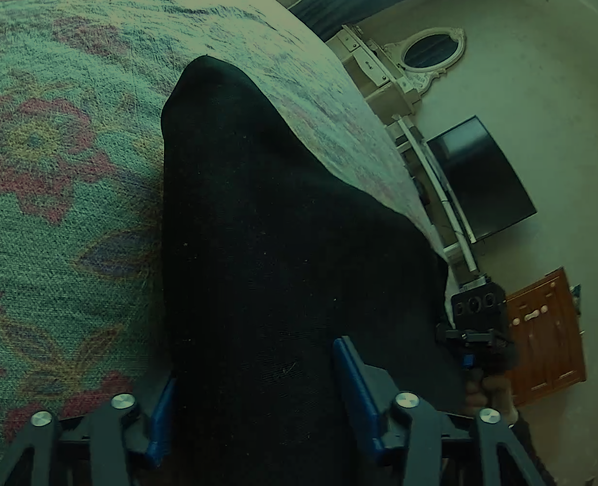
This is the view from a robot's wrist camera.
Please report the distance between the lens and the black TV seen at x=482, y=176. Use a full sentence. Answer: The camera's distance to the black TV seen at x=482, y=176 comes out to 172.2 cm.
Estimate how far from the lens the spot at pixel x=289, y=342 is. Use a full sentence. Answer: Relative to the camera, the spot at pixel x=289, y=342 sits at a depth of 11.2 cm.
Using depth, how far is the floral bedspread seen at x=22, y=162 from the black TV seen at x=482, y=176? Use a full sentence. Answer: The segment joining the floral bedspread seen at x=22, y=162 and the black TV seen at x=482, y=176 has a length of 217.9 cm.
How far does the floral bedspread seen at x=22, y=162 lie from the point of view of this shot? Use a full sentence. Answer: The depth of the floral bedspread seen at x=22, y=162 is 8.0 cm.
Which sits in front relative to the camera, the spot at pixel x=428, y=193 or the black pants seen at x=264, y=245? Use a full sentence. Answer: Checking the spot at pixel x=428, y=193 against the black pants seen at x=264, y=245, the one with less depth is the black pants seen at x=264, y=245.
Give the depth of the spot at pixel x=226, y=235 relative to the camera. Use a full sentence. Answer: Seen from the camera, the spot at pixel x=226, y=235 lies at a depth of 10.9 cm.
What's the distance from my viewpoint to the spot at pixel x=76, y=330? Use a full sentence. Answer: From the viewpoint of this photo, the spot at pixel x=76, y=330 is 7.8 cm away.
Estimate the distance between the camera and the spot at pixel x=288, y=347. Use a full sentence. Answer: The estimated depth of the spot at pixel x=288, y=347 from the camera is 11.1 cm.
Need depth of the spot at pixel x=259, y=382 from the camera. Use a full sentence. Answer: The spot at pixel x=259, y=382 lies at roughly 9.5 cm from the camera.
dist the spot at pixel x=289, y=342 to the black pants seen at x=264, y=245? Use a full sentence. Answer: The spot at pixel x=289, y=342 and the black pants seen at x=264, y=245 are 4.1 cm apart.
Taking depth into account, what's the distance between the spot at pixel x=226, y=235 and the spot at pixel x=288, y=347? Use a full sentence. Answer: The spot at pixel x=226, y=235 and the spot at pixel x=288, y=347 sit about 4.9 cm from each other.
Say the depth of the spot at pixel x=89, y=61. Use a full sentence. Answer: The range from the camera to the spot at pixel x=89, y=61 is 13.0 cm.
